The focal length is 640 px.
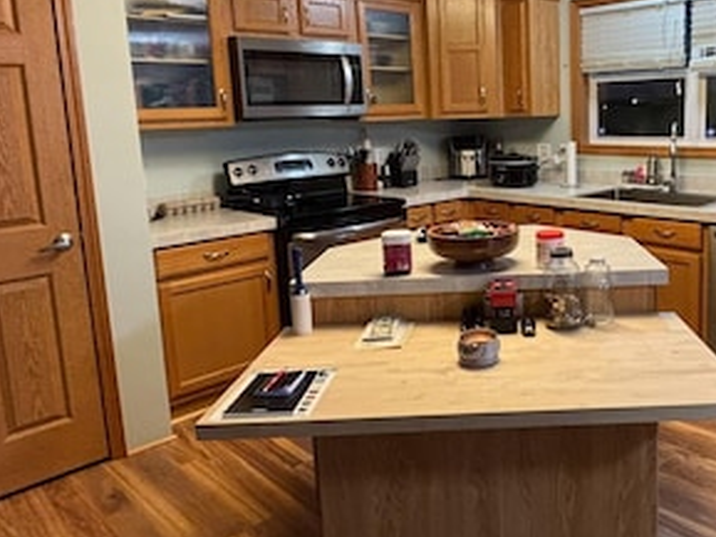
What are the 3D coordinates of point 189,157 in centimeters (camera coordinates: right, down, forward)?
(-85, -63, 370)

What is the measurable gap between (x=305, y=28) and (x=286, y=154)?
756mm

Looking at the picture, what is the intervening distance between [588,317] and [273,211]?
2038 mm

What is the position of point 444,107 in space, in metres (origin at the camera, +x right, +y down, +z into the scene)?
(0.59, -1.05, 4.02)

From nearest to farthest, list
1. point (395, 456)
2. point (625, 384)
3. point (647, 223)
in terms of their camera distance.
point (625, 384) → point (395, 456) → point (647, 223)

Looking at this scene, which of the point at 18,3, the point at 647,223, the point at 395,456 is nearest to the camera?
the point at 395,456

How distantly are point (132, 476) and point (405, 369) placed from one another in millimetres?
1701

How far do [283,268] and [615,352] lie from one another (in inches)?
83.2

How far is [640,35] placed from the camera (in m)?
3.48

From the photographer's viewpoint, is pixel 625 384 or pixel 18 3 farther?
pixel 18 3

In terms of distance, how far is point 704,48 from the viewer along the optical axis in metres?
3.19

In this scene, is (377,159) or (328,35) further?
(377,159)

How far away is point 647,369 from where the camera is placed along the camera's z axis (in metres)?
1.45

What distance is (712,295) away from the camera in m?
2.82

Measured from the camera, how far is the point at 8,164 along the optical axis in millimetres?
2648

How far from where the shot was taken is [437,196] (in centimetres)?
384

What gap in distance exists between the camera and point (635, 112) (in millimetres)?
3706

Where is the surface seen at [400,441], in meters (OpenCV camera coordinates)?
(0.13, 0.43, 1.67)

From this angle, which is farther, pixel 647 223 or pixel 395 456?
pixel 647 223

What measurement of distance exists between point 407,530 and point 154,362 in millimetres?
1701

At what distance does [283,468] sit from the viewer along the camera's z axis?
281 cm

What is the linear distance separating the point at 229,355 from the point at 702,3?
3149 millimetres

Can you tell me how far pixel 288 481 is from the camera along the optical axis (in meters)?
2.71
